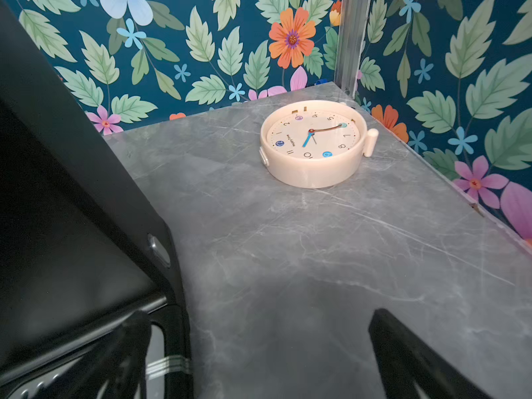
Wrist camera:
[request] Forward distance along the approach axis, fingertips to the cream round clock at (311, 145), in cm? Return JSON.
[reply] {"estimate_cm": 19.4}
[request] what correction lines the end effector up with the cream round clock at (311, 145)? horizontal and vertical
(Unit: cm) Return JSON. Positive means right and down.
[reply] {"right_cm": 6.4, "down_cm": -1.9}
